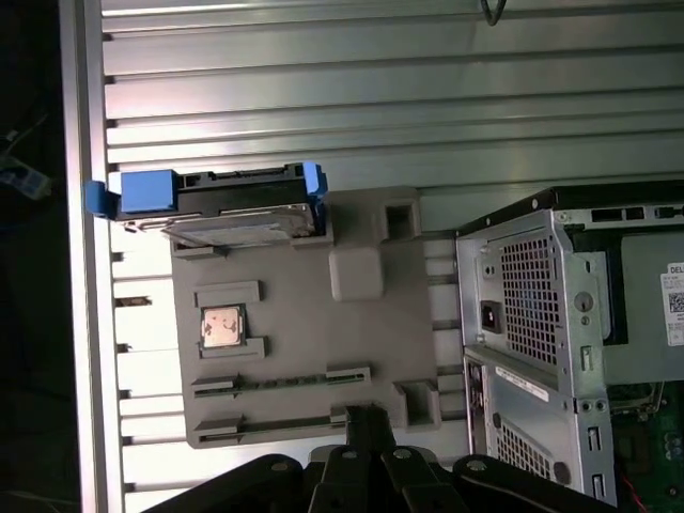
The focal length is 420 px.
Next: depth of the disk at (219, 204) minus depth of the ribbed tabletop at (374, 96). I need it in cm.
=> -16.3 centimeters
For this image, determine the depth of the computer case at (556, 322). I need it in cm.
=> 22.3 centimeters
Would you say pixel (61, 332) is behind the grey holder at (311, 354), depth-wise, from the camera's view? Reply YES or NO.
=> YES
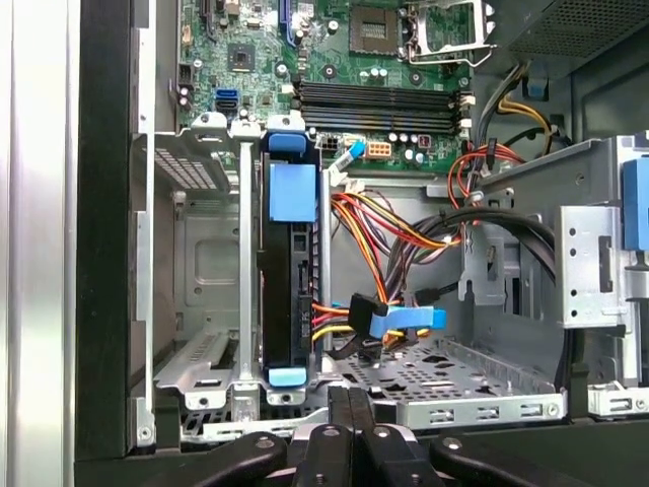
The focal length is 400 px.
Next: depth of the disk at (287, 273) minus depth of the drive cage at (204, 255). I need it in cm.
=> -14.1 centimeters
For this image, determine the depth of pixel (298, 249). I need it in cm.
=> 18.7 centimeters
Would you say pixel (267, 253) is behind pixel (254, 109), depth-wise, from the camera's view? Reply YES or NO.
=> NO
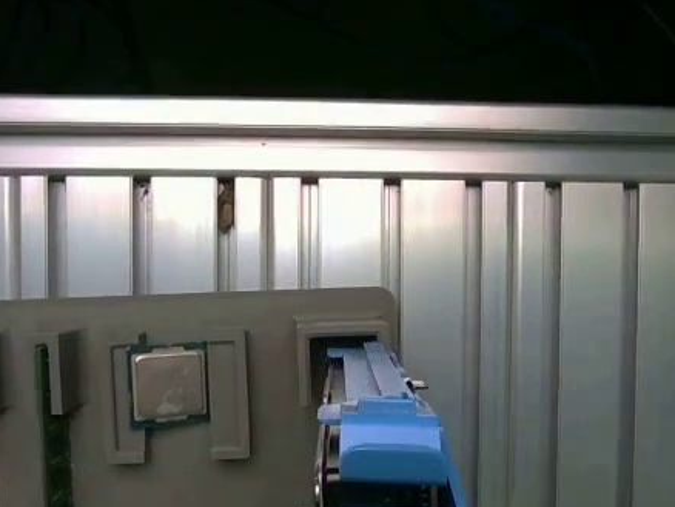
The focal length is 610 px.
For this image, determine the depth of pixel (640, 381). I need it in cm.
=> 30.1 centimeters
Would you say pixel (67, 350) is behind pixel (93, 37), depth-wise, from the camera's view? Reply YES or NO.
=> NO
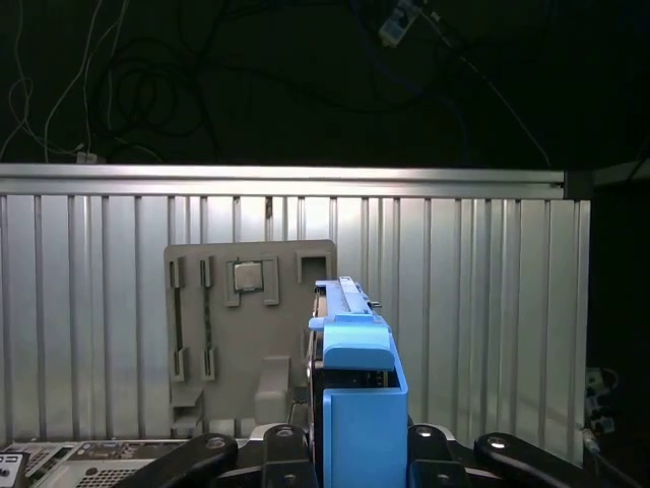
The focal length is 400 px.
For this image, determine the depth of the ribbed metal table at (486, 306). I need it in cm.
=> 51.9 centimeters
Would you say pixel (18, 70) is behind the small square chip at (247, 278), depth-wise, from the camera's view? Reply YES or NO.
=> YES
